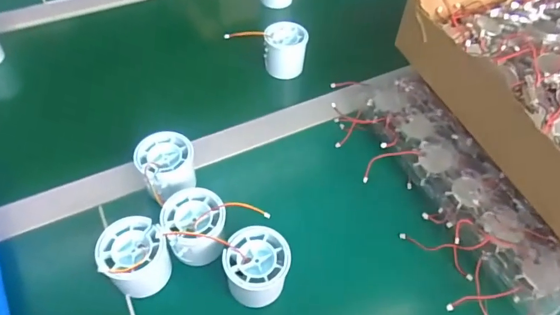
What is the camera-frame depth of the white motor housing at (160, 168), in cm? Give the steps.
Opposite edges: (153, 133), (183, 189)
Physical span across the view ≈ 6.5 cm
Span in the image = √((183 - 153)² + (189 - 133)²) = 64 px
Focal length ≈ 420 px
Depth = focal length × physical span / span in the image = 420 × 6.5 / 64 = 42.7 cm
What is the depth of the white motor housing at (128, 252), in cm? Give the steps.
Opposite edges: (133, 215), (133, 298)
Physical span across the view ≈ 7.3 cm
Span in the image = 298 - 215 = 83 px
Depth = focal length × physical span / span in the image = 420 × 7.3 / 83 = 36.9 cm
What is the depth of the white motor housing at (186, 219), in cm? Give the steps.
Opposite edges: (195, 187), (195, 266)
Physical span across the view ≈ 7.3 cm
Span in the image = 266 - 187 = 79 px
Depth = focal length × physical span / span in the image = 420 × 7.3 / 79 = 38.8 cm
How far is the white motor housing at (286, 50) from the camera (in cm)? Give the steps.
Opposite edges: (286, 21), (286, 79)
Physical span across the view ≈ 7.7 cm
Span in the image = 79 - 21 = 58 px
Depth = focal length × physical span / span in the image = 420 × 7.7 / 58 = 55.8 cm
